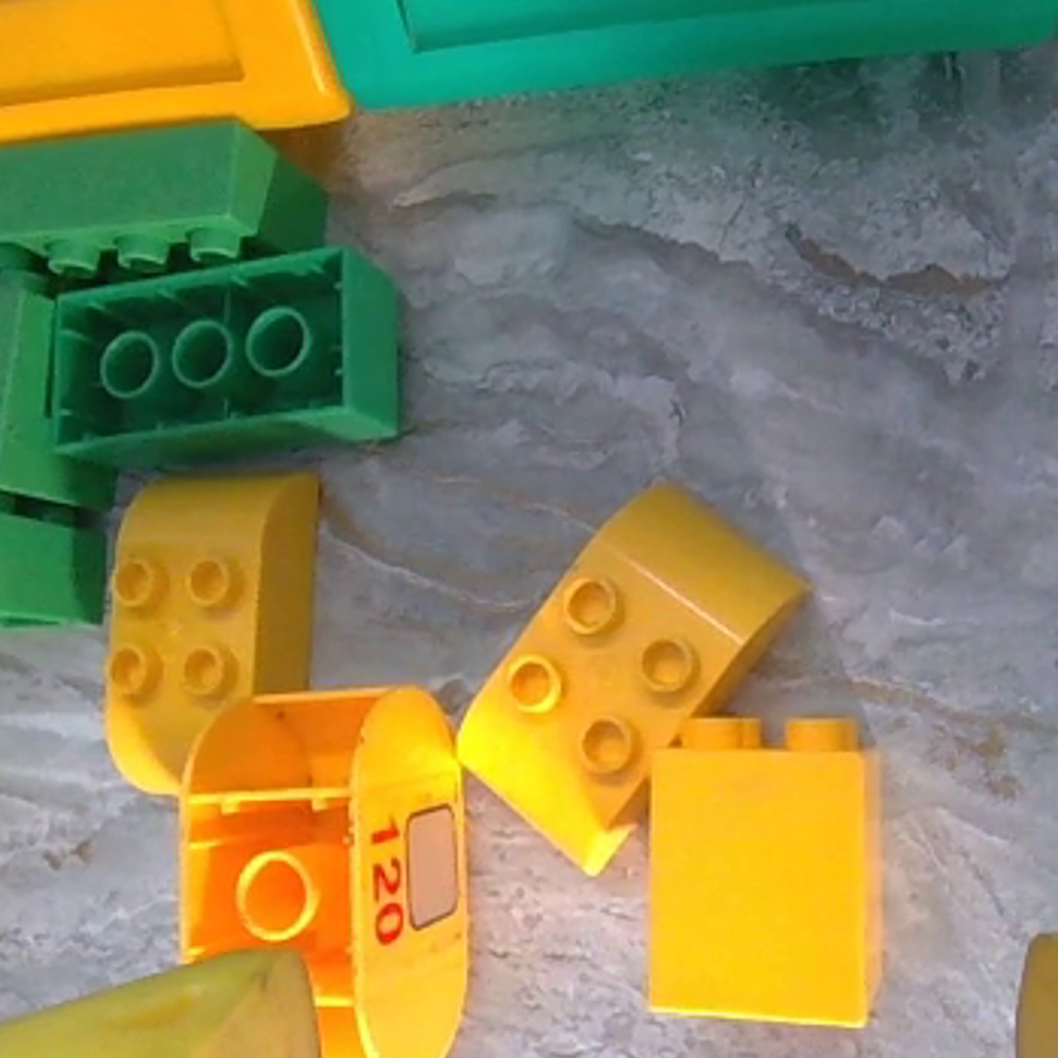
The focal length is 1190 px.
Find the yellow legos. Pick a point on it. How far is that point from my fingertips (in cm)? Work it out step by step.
Where the fingertips would meet: at (669, 1001), depth ≈ 9.3 cm
Yellow legos: at (629, 677), depth ≈ 19.2 cm
Ahead = object depth - fingertip depth = 19.2 - 9.3 = 9.9 cm
Right of the fingertips ≈ -0.5 cm
Down from the fingertips ≈ -1.5 cm
Straight-line distance = sqrt(ahead^2 + right^2 + down^2) = sqrt(9.9^2 + (-0.5)^2 + (-1.5)^2) = 10.0 cm
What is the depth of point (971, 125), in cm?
21.0
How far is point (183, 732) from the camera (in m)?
0.21
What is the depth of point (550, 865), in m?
0.21
